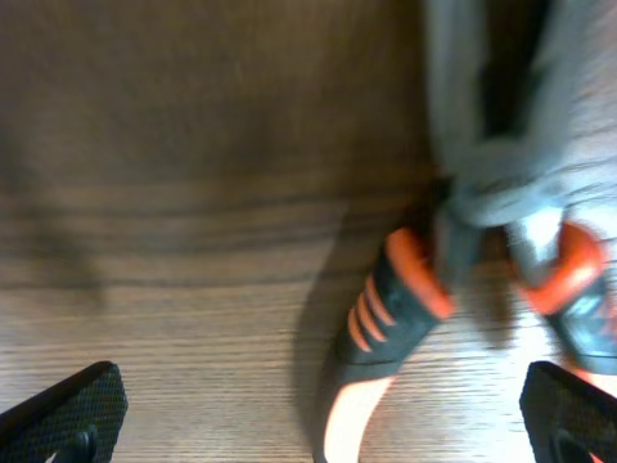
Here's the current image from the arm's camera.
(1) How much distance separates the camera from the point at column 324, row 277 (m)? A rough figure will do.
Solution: 0.10m, roughly.
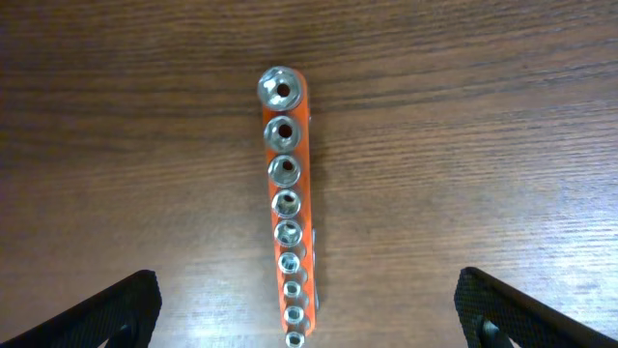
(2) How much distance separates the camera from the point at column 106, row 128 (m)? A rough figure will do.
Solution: 0.15m, roughly.
